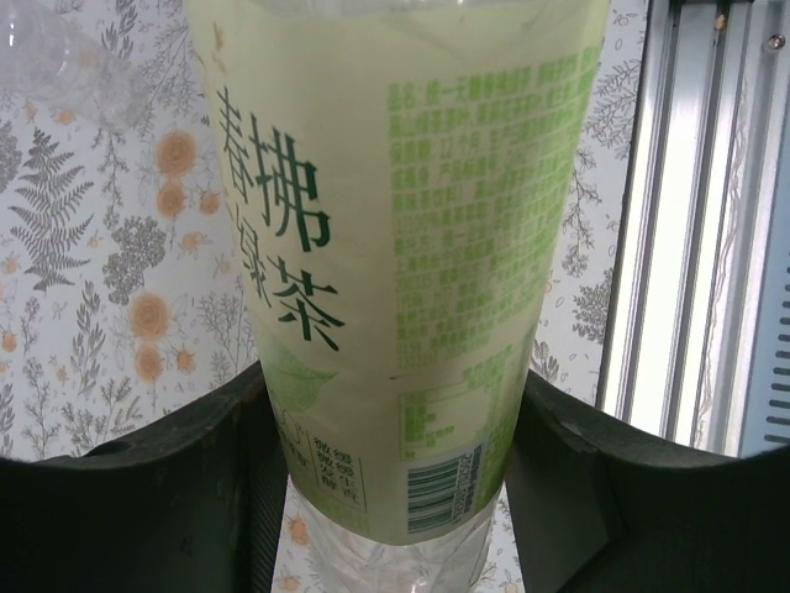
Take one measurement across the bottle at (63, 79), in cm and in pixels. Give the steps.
Real size ≈ 6.1 cm
Edge pixels: (53, 106), (81, 32)
Apparent size = √((81 − 53)² + (106 − 32)²) = 79 px
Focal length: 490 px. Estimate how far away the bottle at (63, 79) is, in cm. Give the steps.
Depth = focal length × real size / apparent size = 490 × 6.1 / 79 = 37.8 cm
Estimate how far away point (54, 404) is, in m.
0.455
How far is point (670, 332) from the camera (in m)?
0.333
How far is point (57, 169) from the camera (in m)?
0.459
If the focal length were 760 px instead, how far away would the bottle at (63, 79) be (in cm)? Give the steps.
Depth = focal length × real size / apparent size = 760 × 6.1 / 79 = 58.7 cm
